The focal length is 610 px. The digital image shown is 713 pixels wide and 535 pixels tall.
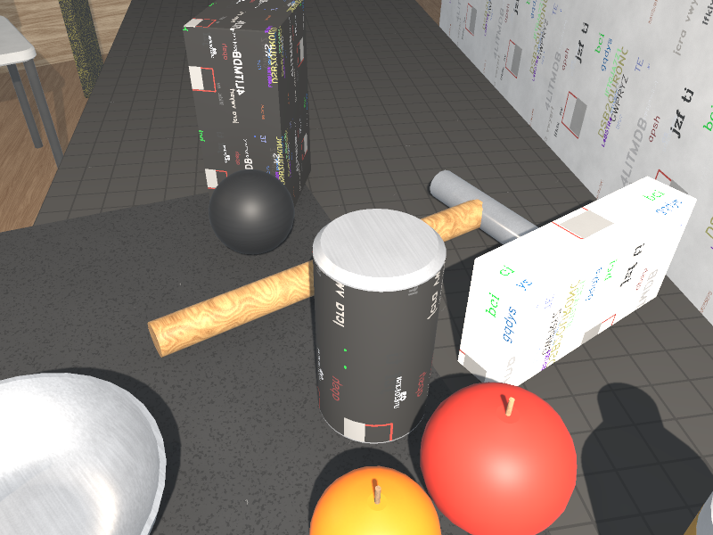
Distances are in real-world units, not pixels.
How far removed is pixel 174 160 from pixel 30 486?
36.8 cm

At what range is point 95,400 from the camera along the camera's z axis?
13.11 inches

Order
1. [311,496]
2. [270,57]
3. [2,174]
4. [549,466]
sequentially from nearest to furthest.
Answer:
[549,466], [311,496], [270,57], [2,174]

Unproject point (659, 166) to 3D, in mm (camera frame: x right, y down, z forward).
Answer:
(375, -125, 750)

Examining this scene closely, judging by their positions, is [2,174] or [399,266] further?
[2,174]

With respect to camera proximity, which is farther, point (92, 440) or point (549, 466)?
point (92, 440)

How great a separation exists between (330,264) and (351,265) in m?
0.010

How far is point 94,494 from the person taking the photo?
1.040ft

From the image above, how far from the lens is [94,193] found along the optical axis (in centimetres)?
56.2

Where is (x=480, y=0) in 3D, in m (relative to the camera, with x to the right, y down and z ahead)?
(0.260, -0.558, 1.266)

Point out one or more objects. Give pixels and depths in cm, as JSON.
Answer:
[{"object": "hammer", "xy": [300, 277], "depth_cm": 43.0}, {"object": "can", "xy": [376, 321], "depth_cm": 28.6}, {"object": "box", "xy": [569, 280], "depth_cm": 35.0}]

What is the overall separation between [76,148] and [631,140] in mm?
679

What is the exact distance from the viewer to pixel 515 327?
1.117 ft

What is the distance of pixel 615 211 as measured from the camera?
0.388 metres

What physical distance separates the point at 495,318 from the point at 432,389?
65 mm

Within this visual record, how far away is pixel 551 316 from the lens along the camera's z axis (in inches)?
14.16

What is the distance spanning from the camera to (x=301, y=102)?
52.9 cm

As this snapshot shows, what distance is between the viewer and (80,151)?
62.7 centimetres
